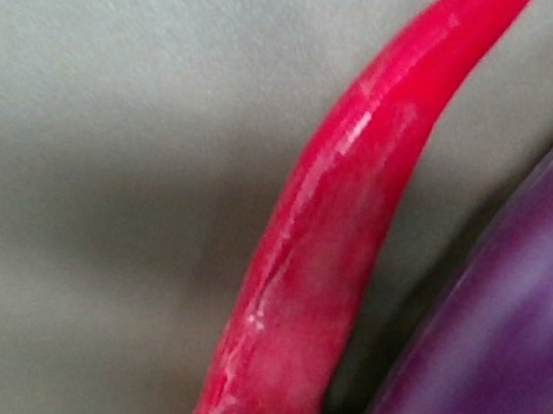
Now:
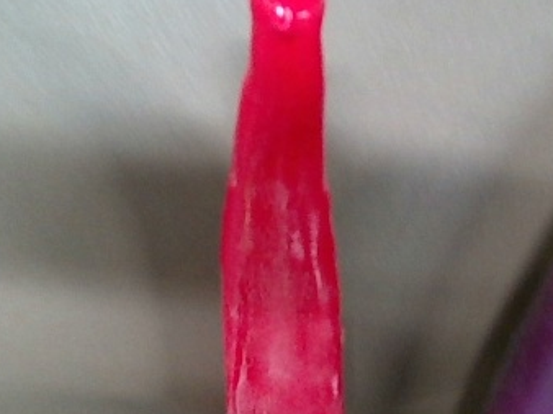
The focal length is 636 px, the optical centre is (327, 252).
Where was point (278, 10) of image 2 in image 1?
moved
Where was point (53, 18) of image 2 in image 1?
out of view
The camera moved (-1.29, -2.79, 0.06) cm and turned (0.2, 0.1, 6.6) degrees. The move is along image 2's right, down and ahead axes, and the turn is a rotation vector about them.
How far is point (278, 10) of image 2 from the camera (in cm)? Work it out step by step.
In image 1: it moved, so can't triangulate
Estimated depth ≈ 11.1 cm
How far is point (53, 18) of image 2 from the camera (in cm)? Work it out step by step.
In image 1: out of view, so can't triangulate
Estimated depth ≈ 12.5 cm
